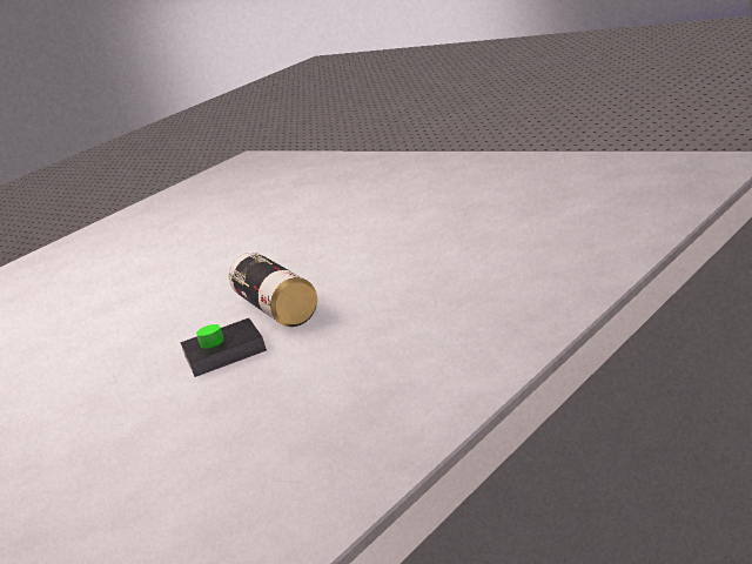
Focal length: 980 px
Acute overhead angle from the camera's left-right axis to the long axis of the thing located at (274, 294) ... 61 degrees
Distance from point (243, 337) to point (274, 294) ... 0.05 metres
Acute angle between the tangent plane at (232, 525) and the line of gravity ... 90 degrees
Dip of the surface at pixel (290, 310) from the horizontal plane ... 90 degrees
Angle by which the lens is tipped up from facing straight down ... 68 degrees
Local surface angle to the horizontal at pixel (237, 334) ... 0 degrees
